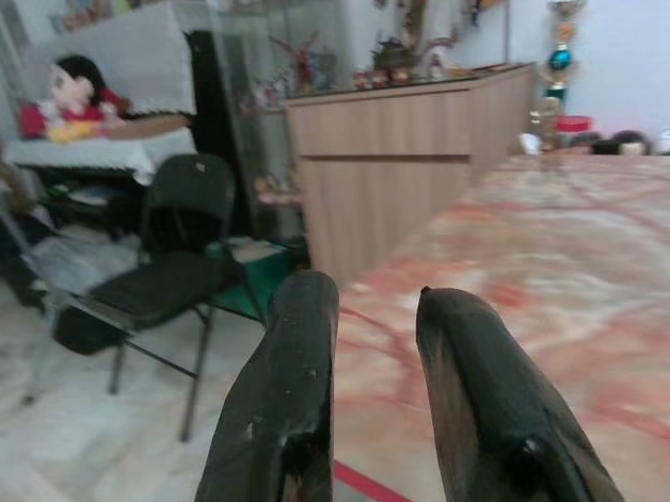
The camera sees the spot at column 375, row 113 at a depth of 1.122 metres.
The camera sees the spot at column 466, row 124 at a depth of 0.990 metres.
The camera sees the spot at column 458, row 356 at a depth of 0.073 metres.
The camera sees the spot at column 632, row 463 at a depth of 0.244 metres.
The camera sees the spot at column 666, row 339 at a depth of 0.340 metres.
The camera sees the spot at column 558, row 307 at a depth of 0.395 metres.
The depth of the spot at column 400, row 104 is 1.069 metres.
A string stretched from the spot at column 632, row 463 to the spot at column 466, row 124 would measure 0.865 metres.
